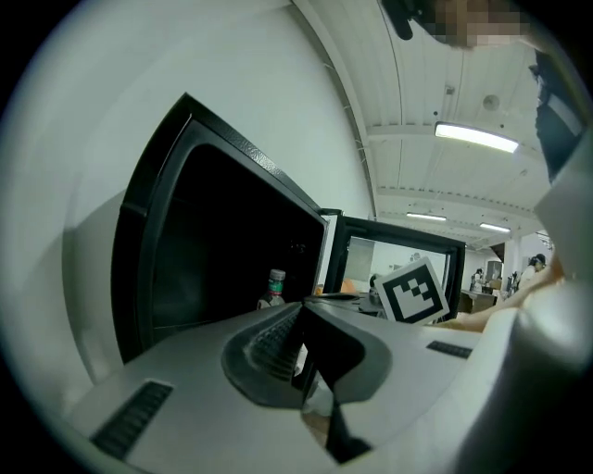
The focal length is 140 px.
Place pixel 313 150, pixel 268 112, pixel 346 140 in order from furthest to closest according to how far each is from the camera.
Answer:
pixel 346 140
pixel 313 150
pixel 268 112

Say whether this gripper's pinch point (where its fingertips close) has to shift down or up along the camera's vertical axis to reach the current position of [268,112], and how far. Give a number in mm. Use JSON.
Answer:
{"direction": "up", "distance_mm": 639}

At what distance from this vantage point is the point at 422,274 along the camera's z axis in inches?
4.32

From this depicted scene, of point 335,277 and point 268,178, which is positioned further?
point 335,277

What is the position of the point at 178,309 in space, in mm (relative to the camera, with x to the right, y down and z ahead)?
(-336, 207, 291)

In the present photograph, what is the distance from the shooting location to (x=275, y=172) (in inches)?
7.27

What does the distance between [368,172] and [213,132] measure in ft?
10.39

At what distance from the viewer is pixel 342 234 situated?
1.095ft

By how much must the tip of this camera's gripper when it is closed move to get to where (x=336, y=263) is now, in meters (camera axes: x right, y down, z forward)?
(0.084, 0.015, 0.224)

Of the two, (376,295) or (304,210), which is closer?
(376,295)

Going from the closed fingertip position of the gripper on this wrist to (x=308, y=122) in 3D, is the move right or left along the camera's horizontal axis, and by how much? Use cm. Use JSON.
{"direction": "right", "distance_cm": 5.2}

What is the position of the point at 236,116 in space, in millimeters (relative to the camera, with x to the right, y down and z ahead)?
(-241, -462, 416)

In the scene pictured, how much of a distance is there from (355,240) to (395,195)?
147.07 inches

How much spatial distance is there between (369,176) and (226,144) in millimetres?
3272

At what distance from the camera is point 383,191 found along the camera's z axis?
3.22m

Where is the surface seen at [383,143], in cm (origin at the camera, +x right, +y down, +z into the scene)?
(138.9, -153.7, 186.7)

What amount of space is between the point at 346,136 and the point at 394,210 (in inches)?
146.13

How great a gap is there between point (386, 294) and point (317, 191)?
3.261 ft

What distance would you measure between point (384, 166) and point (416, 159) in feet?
2.13

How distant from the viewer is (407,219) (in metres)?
4.24

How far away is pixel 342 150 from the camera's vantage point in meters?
1.39

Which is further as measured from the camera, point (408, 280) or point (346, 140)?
point (346, 140)

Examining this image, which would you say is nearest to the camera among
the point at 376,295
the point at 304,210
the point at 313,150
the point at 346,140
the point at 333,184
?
the point at 376,295

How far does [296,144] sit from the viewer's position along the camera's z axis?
2.454 ft

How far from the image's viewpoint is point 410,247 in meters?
0.31

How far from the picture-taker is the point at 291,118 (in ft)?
2.19

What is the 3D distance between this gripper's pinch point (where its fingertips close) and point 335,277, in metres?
0.25
